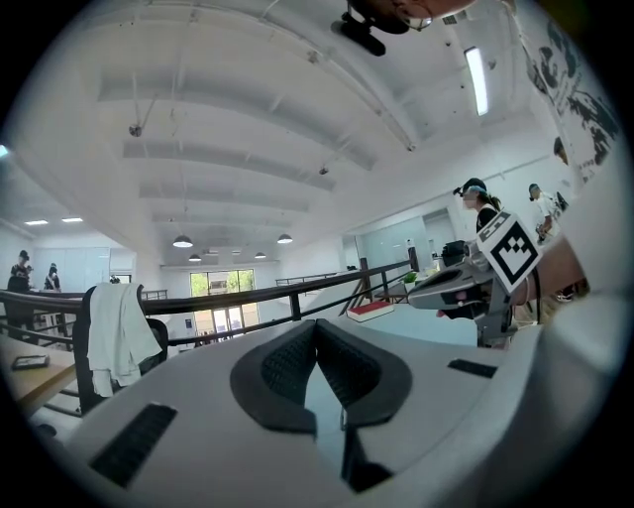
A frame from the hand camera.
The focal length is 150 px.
farther object (pixel (257, 266) | pixel (304, 166)): pixel (257, 266)
pixel (390, 144) vs pixel (293, 173) closest: pixel (390, 144)
lens-to-pixel (308, 210) distance (meters): 5.85
depth to pixel (403, 183) (meters): 3.34
